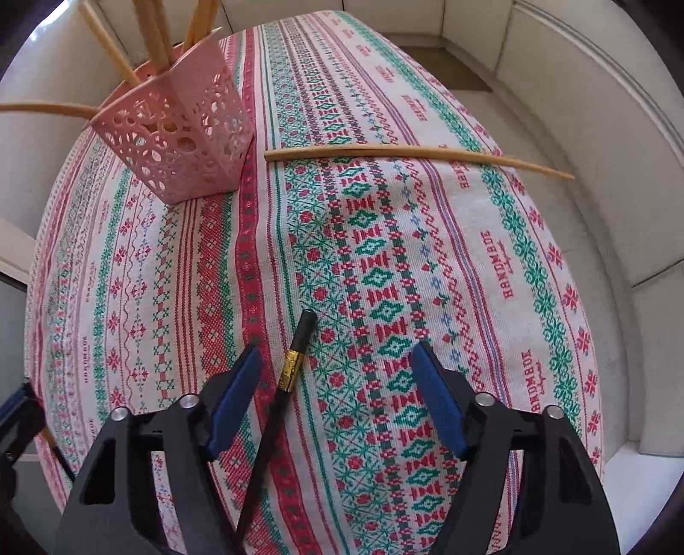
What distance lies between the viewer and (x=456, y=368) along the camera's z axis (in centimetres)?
11.4

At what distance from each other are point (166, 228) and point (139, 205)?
5.8cm

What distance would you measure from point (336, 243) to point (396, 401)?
8.8cm

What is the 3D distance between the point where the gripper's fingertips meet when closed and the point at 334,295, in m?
0.030

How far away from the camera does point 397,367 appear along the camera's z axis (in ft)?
0.390

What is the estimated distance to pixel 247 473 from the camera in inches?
4.25

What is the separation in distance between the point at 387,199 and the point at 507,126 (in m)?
0.758

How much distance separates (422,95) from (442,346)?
0.206 meters

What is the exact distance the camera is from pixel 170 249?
15.6 centimetres

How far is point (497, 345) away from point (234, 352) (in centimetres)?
13.8

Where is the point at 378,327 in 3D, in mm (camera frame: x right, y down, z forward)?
(20, 22, 126)

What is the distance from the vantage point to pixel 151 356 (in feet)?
0.441

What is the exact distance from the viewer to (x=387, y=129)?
0.168 metres

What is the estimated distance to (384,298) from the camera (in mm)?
130

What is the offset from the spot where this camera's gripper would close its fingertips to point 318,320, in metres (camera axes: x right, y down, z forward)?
(-0.011, -0.017, 0.002)

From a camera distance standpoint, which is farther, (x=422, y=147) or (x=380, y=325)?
(x=422, y=147)

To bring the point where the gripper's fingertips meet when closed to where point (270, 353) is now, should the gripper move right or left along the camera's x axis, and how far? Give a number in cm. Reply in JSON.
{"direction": "left", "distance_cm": 3.5}

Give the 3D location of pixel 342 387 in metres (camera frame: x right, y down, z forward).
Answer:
(0.002, 0.050, 0.119)

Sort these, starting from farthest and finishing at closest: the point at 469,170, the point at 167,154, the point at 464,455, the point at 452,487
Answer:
the point at 469,170 > the point at 167,154 > the point at 452,487 > the point at 464,455

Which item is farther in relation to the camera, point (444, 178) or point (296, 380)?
point (444, 178)

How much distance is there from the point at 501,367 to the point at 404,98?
0.697ft

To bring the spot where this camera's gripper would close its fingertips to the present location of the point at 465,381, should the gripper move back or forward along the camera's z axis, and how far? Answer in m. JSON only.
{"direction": "back", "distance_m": 0.046}

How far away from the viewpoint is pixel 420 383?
10.2cm

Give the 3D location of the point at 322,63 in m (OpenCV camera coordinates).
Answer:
(-0.016, -0.241, 0.215)

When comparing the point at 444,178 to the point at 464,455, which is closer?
the point at 464,455

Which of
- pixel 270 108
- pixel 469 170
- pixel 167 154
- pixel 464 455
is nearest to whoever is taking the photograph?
pixel 464 455

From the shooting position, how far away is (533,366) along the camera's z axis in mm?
107
